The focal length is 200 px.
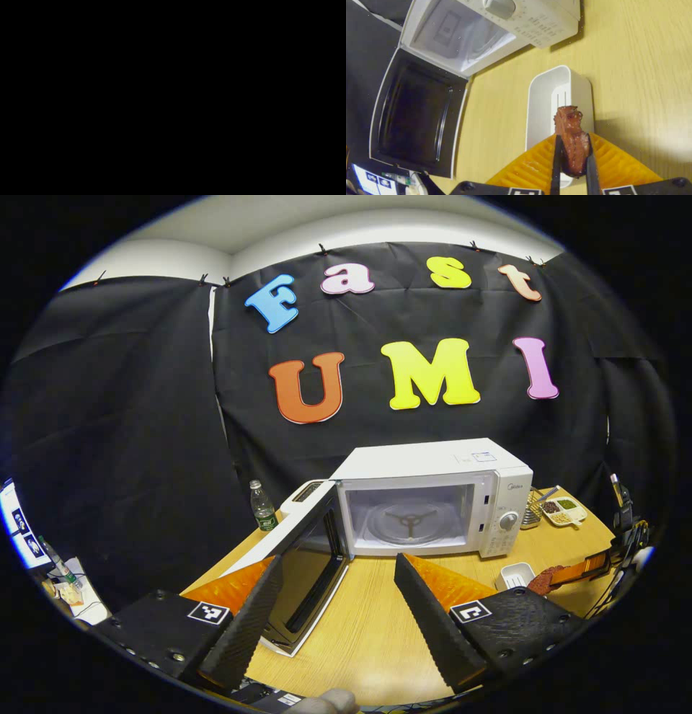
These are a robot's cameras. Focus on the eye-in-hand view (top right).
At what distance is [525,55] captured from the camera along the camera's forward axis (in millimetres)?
400

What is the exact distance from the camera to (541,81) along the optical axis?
25.9cm

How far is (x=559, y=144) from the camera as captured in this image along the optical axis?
0.135 m

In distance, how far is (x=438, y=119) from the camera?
0.495m

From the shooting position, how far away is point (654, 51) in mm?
193

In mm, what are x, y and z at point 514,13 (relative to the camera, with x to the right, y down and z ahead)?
(-10, -124, 236)

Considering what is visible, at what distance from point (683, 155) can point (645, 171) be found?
0.106 m

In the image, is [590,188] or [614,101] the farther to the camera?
[614,101]

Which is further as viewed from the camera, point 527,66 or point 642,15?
point 527,66

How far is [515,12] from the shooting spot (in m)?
0.233

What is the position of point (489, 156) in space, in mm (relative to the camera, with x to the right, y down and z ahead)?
(-68, 141, 389)

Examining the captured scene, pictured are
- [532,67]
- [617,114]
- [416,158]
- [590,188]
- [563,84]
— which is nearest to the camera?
[590,188]

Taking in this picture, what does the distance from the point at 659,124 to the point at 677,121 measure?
0.85 inches

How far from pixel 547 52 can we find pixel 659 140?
0.256 m

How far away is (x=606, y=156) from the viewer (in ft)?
0.360

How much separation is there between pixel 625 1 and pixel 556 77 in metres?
0.190

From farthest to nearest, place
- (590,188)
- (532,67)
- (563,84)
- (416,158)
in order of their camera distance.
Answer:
(416,158), (532,67), (563,84), (590,188)

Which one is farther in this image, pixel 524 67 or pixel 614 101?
pixel 524 67

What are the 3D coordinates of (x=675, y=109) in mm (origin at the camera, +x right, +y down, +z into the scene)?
(164, 24, 159)

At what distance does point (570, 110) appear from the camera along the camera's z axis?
156 mm

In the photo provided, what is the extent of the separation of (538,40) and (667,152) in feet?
0.833

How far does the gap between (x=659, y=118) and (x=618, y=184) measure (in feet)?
0.461

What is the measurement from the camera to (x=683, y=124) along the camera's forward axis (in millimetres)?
146
